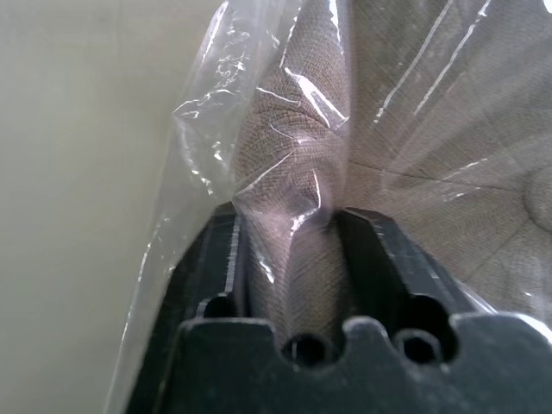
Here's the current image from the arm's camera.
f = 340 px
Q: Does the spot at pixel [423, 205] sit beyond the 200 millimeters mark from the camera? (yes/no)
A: no
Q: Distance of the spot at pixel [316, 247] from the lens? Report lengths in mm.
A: 90 millimeters
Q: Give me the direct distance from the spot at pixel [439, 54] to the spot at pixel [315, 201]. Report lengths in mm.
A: 64 millimeters
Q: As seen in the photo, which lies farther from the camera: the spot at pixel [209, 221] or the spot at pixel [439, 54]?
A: the spot at pixel [439, 54]
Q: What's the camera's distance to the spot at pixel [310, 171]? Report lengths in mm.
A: 90 millimeters
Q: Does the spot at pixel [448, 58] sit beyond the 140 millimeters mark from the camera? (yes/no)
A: no
